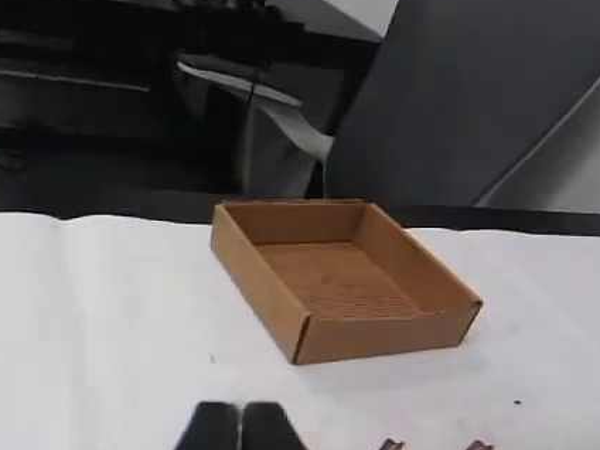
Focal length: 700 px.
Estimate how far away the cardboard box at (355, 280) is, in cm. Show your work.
Physical size ≈ 16.5 cm
Endpoints: (236, 283), (455, 278)
Size in the image = √((455 - 236)² + (283 - 278)²) = 219 px
Depth = focal length × physical size / size in the image = 700 × 16.5 / 219 = 52.7 cm
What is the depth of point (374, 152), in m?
1.241
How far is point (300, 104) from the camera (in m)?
1.369
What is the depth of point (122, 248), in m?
0.528
